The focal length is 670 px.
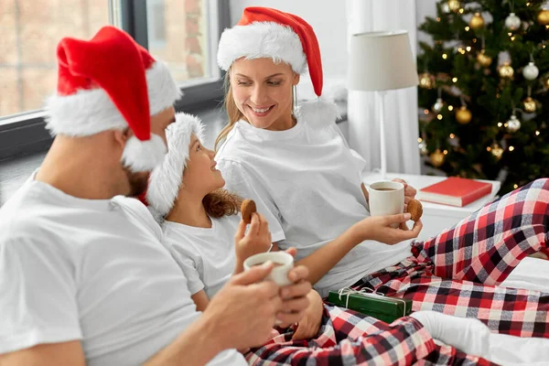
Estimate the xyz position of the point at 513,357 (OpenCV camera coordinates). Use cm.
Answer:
(55, 40, 154)

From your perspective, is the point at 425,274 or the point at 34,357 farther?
the point at 425,274

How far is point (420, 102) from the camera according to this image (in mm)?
3416

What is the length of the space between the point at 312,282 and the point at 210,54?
6.41 feet

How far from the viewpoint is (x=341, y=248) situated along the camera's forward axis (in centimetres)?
173

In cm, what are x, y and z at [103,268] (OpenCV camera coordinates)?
(-29, 15, 114)

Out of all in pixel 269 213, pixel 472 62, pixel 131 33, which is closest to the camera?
pixel 269 213

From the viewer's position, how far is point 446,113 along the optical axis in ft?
11.0

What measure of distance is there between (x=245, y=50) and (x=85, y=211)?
0.81m

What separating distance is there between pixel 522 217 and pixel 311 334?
660 millimetres

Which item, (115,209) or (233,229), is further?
(233,229)

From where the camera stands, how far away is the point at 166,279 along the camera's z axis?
1232mm

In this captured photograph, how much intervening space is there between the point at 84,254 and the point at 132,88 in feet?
0.95

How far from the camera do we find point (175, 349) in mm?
1115

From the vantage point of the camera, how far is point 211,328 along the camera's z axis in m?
1.11

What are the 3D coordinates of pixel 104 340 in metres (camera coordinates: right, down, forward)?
(-0.29, 0.27, 1.14)

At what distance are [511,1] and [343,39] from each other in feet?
2.71

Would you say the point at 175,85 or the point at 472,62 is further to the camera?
the point at 472,62

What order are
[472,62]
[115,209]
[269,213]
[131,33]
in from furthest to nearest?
1. [472,62]
2. [131,33]
3. [269,213]
4. [115,209]

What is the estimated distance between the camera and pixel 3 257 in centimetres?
102

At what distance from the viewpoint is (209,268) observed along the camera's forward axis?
153 centimetres

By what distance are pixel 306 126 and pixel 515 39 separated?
1625 millimetres

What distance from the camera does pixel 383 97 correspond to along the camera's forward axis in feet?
9.66
